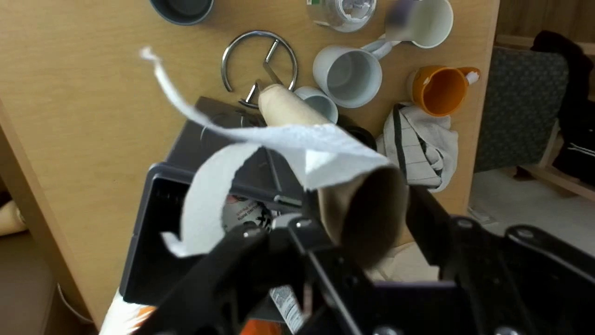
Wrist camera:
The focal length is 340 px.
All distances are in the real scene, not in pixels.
distance from point column 535, row 121 to point column 480, row 216	0.401 m
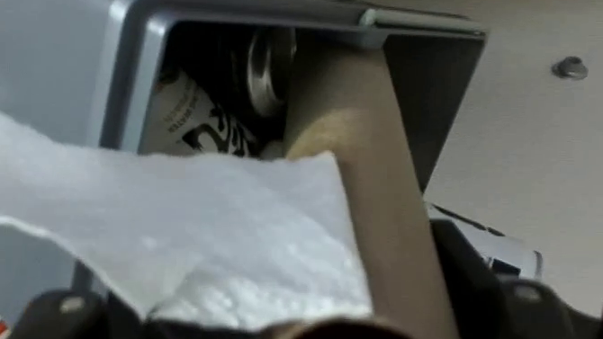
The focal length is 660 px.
distance from point column 565, row 29 to the grey metal box seen at column 36, row 43	1.470 m
